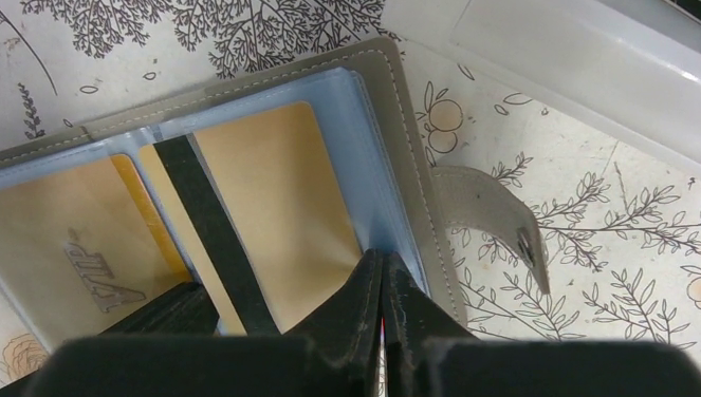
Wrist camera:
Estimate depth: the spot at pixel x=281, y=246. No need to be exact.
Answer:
It's roughly 15 cm from the lens.
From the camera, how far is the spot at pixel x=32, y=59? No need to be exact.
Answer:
Estimated at 15 cm.
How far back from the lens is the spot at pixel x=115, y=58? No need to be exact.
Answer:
The depth is 14 cm.
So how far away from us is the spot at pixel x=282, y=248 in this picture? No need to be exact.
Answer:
The spot at pixel x=282, y=248 sits about 15 cm away.
